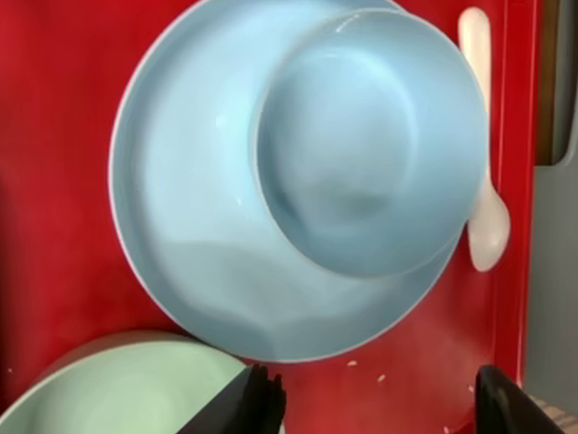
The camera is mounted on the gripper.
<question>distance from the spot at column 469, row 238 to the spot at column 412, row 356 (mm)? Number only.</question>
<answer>79</answer>
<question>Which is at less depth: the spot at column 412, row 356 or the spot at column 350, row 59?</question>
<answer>spot at column 350, row 59</answer>
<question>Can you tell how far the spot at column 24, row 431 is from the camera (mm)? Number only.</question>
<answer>248</answer>
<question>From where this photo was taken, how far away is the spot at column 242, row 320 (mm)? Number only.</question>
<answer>275</answer>
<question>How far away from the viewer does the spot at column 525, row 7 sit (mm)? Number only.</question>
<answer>298</answer>
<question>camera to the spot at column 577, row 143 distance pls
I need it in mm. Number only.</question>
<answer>302</answer>
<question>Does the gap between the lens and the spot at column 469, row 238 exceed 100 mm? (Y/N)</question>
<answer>Y</answer>
